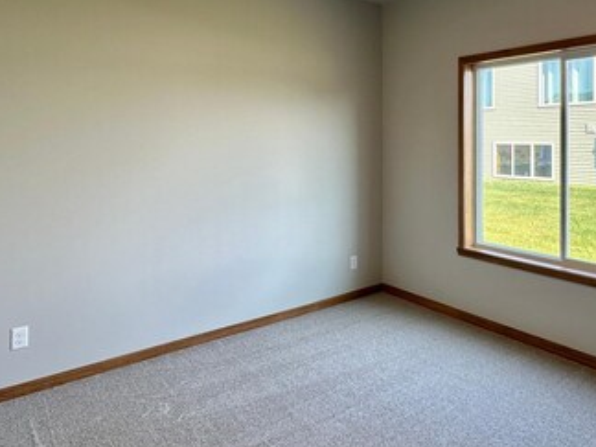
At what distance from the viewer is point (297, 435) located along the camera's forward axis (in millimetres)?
2525

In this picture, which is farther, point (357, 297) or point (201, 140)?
point (357, 297)

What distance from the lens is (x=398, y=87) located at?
4.02 metres

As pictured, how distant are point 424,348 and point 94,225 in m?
2.20

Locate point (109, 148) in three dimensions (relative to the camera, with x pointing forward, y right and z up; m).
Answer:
(3.12, -1.11, 0.49)

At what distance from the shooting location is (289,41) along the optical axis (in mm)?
3648

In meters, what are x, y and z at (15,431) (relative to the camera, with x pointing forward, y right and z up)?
(2.73, -1.28, -0.93)

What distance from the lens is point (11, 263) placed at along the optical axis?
2954mm

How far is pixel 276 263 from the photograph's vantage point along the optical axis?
389 centimetres

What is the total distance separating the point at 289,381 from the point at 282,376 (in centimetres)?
8

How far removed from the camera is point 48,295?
3.08 m

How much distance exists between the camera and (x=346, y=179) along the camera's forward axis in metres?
4.16

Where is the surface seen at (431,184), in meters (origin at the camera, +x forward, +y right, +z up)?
(3.85, 1.11, 0.33)

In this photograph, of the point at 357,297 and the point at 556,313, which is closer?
the point at 556,313

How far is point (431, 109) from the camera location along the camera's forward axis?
12.2 feet

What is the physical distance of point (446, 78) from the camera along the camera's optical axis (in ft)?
11.7

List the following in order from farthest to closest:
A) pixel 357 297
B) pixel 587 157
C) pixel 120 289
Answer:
pixel 357 297, pixel 120 289, pixel 587 157

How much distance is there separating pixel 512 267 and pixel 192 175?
7.52 feet

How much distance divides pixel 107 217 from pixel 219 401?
1262 mm

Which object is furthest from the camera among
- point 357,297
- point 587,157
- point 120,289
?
point 357,297

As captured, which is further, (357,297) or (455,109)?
(357,297)

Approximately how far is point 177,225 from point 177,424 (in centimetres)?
122

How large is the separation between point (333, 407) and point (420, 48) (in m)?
2.71
